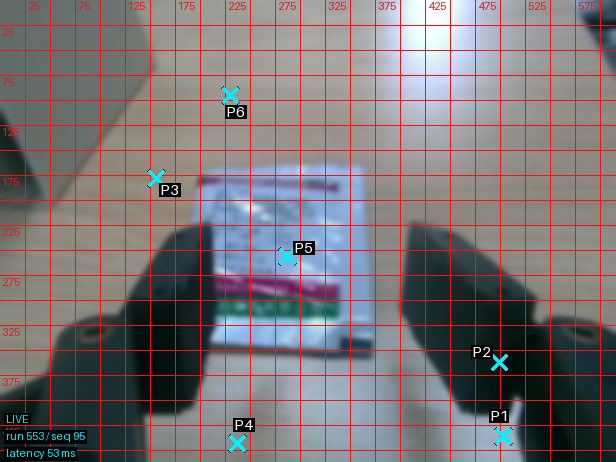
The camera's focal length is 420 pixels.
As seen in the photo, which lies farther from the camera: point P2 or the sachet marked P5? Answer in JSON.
{"result": "sachet marked P5"}
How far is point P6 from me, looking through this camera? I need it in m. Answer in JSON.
{"result_m": 0.231}
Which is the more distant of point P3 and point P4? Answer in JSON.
{"result": "point P3"}
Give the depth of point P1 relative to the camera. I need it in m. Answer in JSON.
{"result_m": 0.117}
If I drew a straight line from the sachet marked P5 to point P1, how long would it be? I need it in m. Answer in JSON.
{"result_m": 0.084}
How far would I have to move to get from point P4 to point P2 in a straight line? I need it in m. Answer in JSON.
{"result_m": 0.083}
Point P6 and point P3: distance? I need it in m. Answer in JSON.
{"result_m": 0.069}
